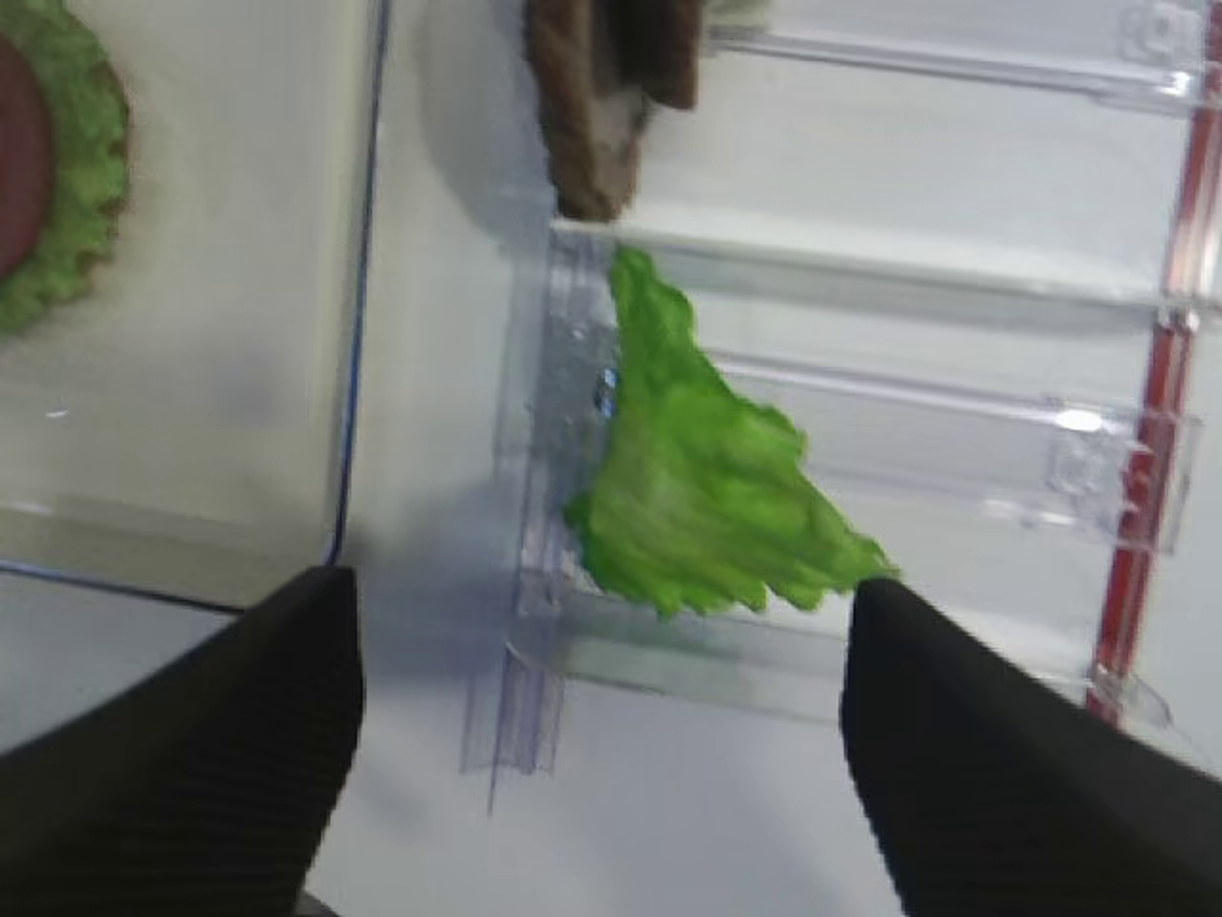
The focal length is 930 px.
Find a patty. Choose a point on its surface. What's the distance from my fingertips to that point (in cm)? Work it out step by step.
Where the fingertips would meet: at (613, 621), depth ≈ 12.2 cm
Patty: at (27, 134), depth ≈ 24.9 cm
Ahead = object depth - fingertip depth = 24.9 - 12.2 = 12.7 cm
Right of the fingertips ≈ -15.6 cm
Down from the fingertips ≈ -10.3 cm
Straight-line distance = sqrt(ahead^2 + right^2 + down^2) = sqrt(12.7^2 + (-15.6)^2 + (-10.3)^2) = 22.6 cm
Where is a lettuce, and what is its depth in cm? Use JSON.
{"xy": [701, 516], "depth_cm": 21.1}
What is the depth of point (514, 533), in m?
0.285
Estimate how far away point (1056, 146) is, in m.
0.262
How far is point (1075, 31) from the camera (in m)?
0.259
